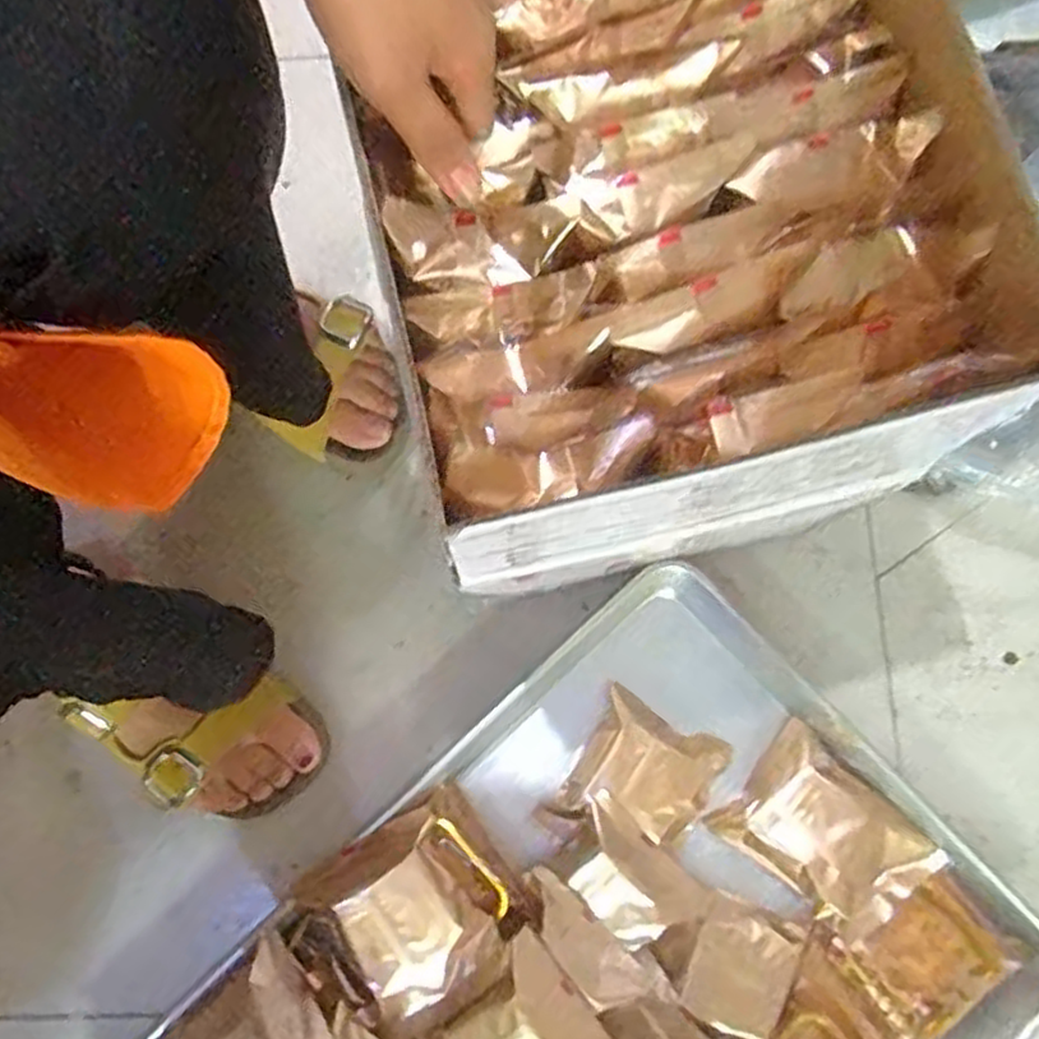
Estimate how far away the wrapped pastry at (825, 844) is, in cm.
58.3
